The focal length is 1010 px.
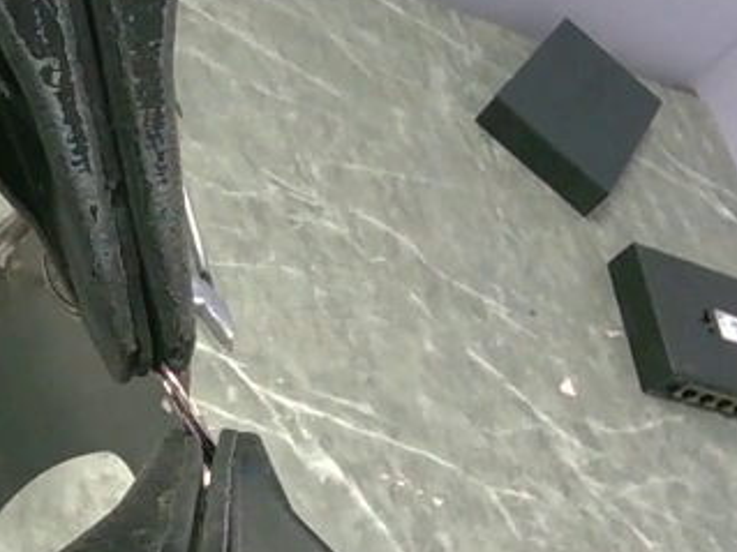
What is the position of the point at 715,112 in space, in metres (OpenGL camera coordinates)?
(0.294, 0.139, -0.905)

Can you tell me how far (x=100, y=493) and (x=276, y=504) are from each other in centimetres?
30.6

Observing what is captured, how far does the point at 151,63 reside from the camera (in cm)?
12.6

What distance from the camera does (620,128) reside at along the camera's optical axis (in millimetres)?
744

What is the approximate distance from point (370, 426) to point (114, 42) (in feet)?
1.25

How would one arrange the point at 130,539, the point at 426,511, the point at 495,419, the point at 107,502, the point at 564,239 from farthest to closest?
the point at 564,239 > the point at 495,419 > the point at 426,511 > the point at 107,502 > the point at 130,539

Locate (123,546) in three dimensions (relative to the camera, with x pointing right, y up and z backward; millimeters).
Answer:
(-24, -26, -94)

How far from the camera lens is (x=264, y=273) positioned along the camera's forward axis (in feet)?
1.68

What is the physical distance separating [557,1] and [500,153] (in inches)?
7.90

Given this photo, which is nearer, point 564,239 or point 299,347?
point 299,347

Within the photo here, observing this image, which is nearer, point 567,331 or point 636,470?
point 636,470

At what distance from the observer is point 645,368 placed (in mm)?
625

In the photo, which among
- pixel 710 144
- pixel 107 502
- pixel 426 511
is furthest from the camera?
pixel 710 144

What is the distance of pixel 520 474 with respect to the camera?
525mm

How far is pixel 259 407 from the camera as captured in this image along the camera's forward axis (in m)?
0.46

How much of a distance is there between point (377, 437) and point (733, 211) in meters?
0.45

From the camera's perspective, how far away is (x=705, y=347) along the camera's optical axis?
638mm

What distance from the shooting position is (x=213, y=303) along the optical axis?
47.1 cm

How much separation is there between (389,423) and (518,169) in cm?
25.8

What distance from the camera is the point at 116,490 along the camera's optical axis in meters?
0.40

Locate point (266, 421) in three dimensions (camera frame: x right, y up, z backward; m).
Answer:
(-0.047, -0.067, -0.458)

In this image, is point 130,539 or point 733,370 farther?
point 733,370

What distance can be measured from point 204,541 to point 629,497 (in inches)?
19.62
